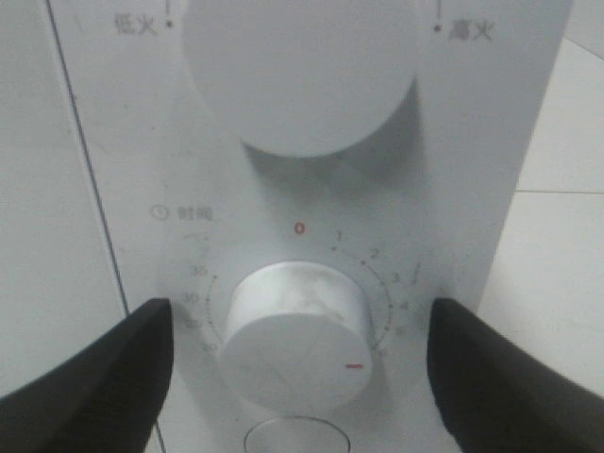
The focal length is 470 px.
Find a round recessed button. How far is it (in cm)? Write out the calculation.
Location: (288, 434)
Opposite edges: (247, 435), (344, 435)
Size in pixels = 344 - 247 = 97 px
Real size ≈ 3.2 cm
Distance = focal length * real size / size in pixels = 470 * 3.2 / 97 = 15.5 cm
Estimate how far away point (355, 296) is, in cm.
11.4
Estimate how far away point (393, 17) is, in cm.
6.9
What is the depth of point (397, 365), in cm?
13.5
